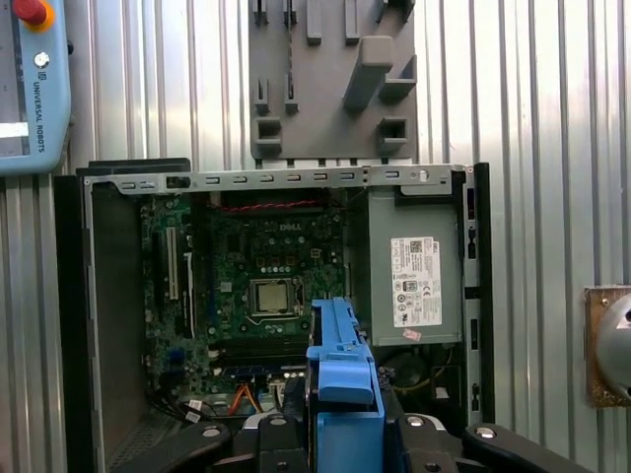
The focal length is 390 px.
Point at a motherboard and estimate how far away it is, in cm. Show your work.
Position in the image: (235, 275)
Opposite edges: (144, 296), (344, 289)
Span in pixels = sqrt((344 - 144)^2 + (296 - 289)^2) = 200 px
Real span: about 24.2 cm
Distance = focal length * real span / span in pixels = 390 * 24.2 / 200 = 47.2 cm
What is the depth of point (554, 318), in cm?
50.9
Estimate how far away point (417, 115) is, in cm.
49.5
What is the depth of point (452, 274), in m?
0.340
